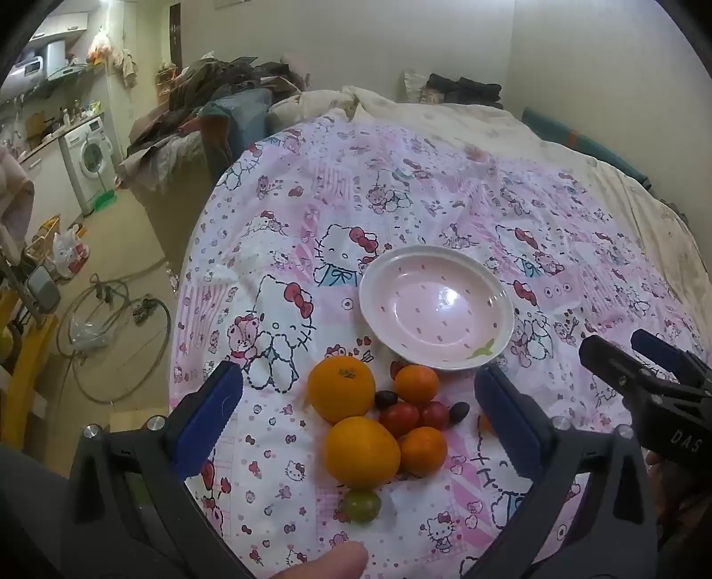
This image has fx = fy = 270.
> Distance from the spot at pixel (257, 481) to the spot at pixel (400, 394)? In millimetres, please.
I'd say 152 millimetres.
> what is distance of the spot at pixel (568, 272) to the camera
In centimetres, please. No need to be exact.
Around 37 centimetres.
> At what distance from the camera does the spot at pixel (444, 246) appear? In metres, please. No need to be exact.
Its depth is about 0.42 metres.
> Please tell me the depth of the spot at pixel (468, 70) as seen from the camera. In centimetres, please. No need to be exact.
I'd estimate 124 centimetres.
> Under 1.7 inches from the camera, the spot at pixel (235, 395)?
No.
